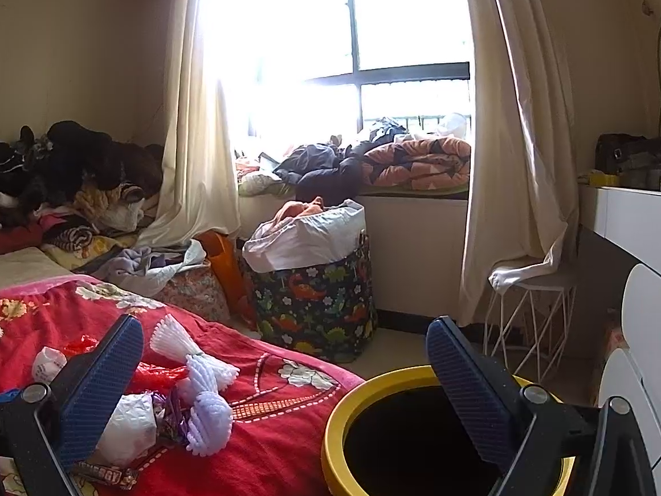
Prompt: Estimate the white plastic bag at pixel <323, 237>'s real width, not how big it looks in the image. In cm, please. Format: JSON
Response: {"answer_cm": 18.6}

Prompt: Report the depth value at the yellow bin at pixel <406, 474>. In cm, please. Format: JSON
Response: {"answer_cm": 36.3}

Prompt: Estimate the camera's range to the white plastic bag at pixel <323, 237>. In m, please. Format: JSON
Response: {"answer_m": 1.283}

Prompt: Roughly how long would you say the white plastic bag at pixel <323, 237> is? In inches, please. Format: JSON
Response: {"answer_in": 19.8}

